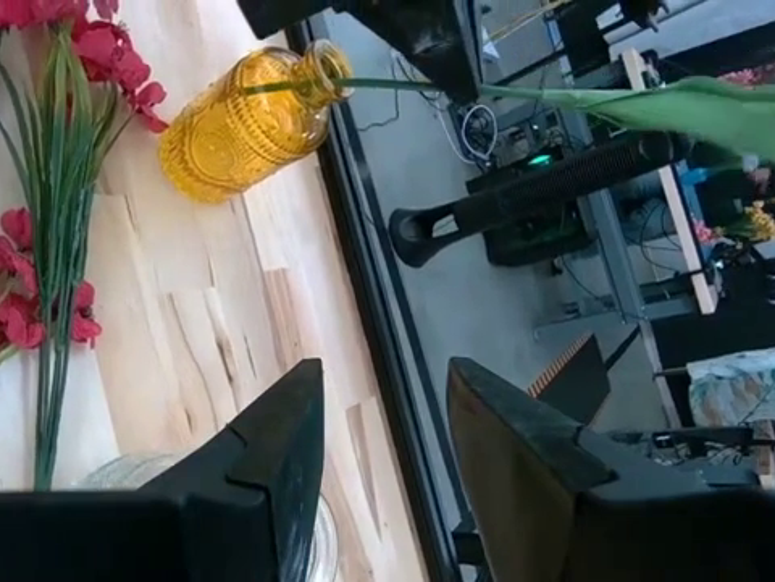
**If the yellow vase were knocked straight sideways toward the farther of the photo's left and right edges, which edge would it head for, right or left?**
right

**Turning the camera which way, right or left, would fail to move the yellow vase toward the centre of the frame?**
right

